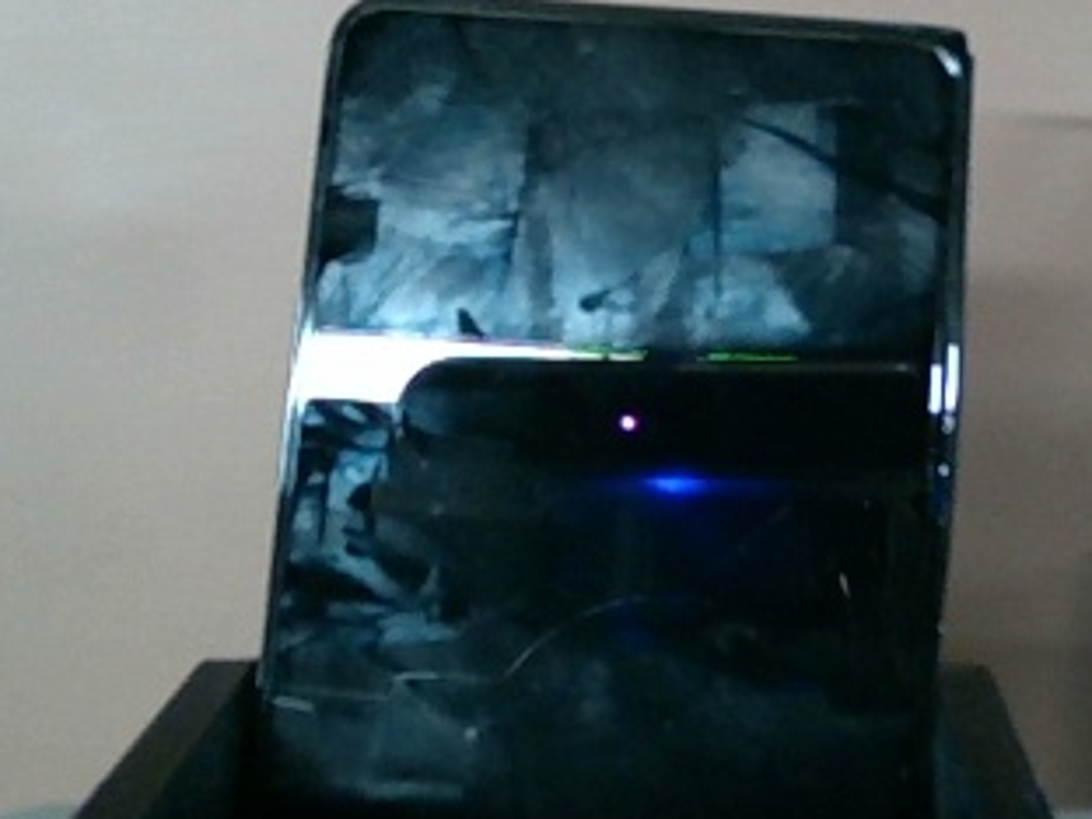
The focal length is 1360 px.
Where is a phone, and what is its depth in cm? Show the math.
Position in the image: (617, 467)
Edge pixels: (281, 520), (944, 566)
Size in the image = √((944 − 281)² + (566 − 520)²) = 665 px
Physical size ≈ 7.1 cm
Depth = focal length × physical size ÷ size in the image = 1360 × 7.1 ÷ 665 = 14.5 cm
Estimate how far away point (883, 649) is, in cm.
14.2
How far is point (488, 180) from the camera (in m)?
0.15
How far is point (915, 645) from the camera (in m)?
0.14
